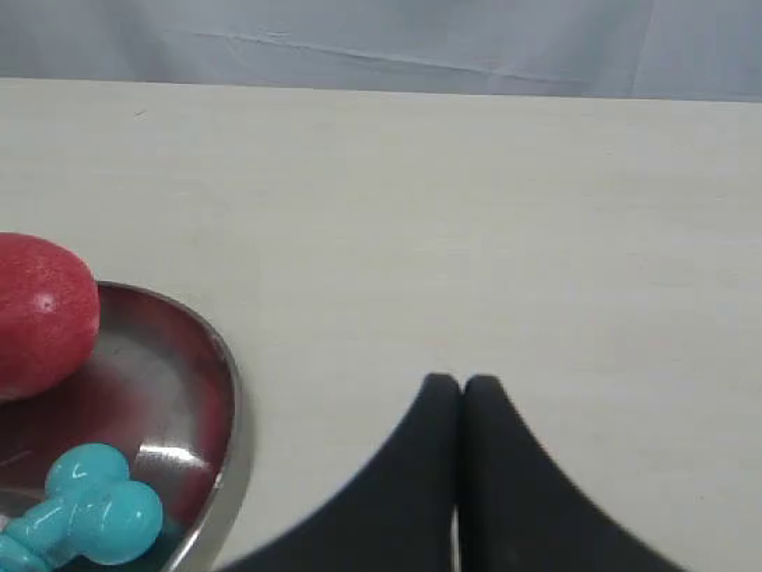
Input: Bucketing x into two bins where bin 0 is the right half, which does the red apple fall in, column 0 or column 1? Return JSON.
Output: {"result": "column 1"}
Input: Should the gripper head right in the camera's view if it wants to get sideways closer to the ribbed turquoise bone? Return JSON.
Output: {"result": "no"}
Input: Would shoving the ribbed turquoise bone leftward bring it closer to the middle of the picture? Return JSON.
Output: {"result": "no"}
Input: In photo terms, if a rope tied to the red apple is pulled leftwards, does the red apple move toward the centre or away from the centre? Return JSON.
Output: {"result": "away from the centre"}
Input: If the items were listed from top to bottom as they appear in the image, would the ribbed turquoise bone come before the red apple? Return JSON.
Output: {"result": "no"}
